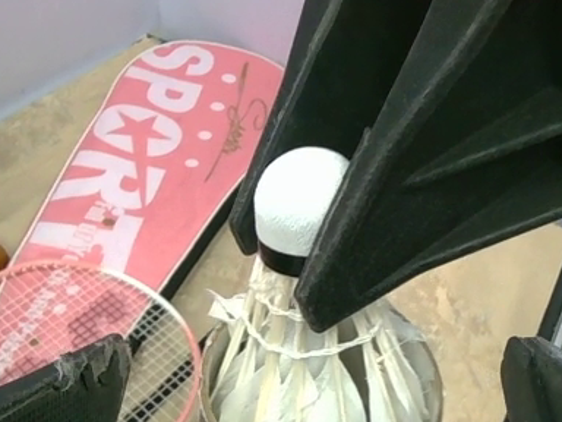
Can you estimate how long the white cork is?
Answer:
25 millimetres
